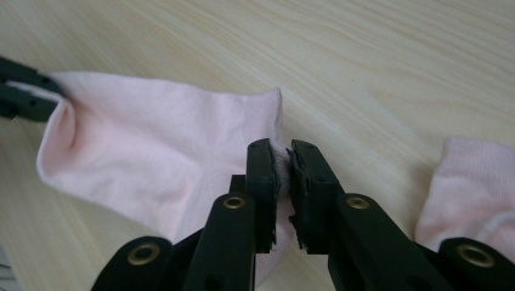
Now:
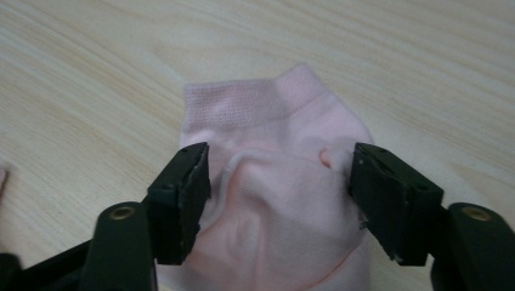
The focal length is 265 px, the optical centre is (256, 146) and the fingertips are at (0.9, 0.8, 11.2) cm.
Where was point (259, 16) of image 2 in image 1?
[476, 78]
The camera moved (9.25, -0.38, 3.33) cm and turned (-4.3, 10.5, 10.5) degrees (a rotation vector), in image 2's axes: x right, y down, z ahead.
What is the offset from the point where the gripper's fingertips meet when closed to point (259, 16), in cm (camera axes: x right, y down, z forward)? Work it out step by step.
In image 1: (476, 78)
Lens distortion: small
Without the rotation = (476, 78) rotated by (4.3, -10.5, -10.5) degrees = (393, 34)
Shift in x = 393 - 259 = 134 px
Pixels from centre = 393 - 256 = 137 px
Depth = (focal length * move right - pixels from centre * move ahead) / shift = (265 * 9.25 - 137 * 3.33) / 134 = (2451.25 - 456.21) / 134 = 1995.04 / 134 = 14.9 cm
Right of the camera = (x - centre x) * depth / focal length = (259 - 256) * 14.9 / 265 = 0.2 cm
Down from the camera = (y - centre y) * depth / focal length = (16 - 146) * 14.9 / 265 = -7.3 cm
Offset = (right, down, depth) - fingertips = (0.2, -7.3, 14.9) - (0.9, 0.8, 11.2) = (-0.7, -8.1, 3.7) cm
Between the fingers? no
